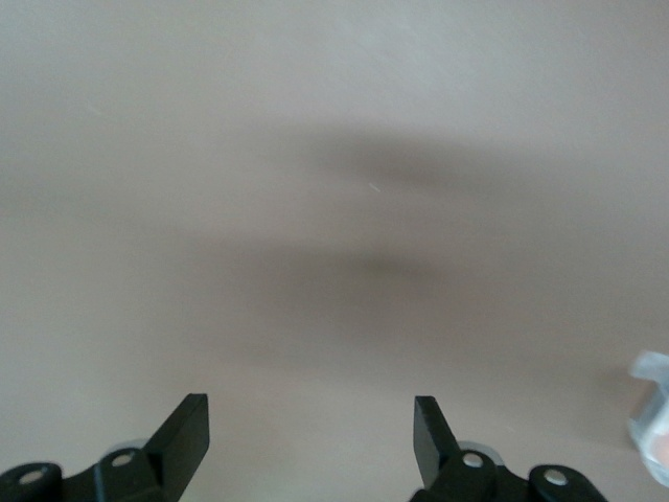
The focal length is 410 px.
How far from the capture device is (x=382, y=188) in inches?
14.58

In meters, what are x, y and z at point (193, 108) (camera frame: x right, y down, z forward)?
(-0.131, -0.134, 0.367)

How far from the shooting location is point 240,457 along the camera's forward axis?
20.89 inches

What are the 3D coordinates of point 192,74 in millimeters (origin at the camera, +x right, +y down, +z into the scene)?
(-128, -160, 356)

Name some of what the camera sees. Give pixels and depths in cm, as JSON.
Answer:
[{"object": "box", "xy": [649, 409], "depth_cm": 40.6}]

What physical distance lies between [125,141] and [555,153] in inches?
15.41

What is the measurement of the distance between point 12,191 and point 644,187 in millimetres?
613

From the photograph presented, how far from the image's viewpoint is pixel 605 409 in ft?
1.39

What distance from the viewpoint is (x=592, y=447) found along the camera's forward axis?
0.45 m

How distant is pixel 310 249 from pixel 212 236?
4.04 inches

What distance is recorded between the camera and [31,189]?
42.5cm

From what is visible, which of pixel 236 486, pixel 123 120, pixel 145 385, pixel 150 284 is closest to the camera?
pixel 123 120

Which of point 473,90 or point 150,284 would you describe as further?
point 150,284

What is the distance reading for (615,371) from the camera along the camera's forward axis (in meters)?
0.41

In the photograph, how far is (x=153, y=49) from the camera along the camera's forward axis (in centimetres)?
35.3

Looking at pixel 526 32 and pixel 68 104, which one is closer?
pixel 526 32

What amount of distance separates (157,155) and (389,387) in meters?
0.34

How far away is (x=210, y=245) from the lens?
1.373 feet
